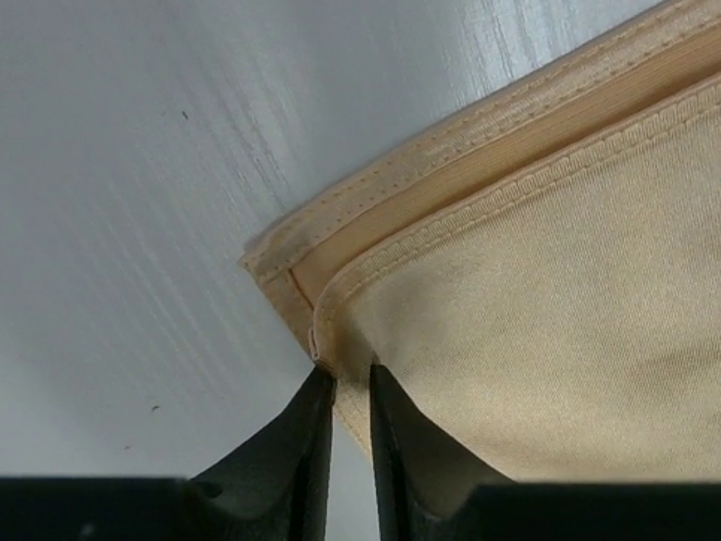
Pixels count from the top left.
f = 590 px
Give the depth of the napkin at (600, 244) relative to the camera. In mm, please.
125 mm.
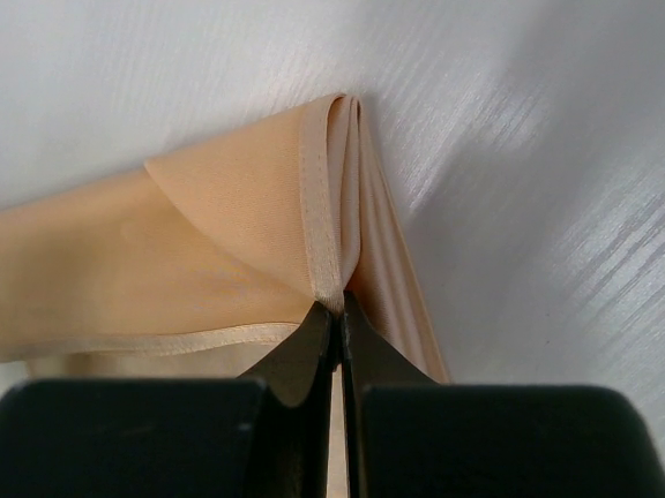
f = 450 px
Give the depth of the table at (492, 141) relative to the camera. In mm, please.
128 mm.
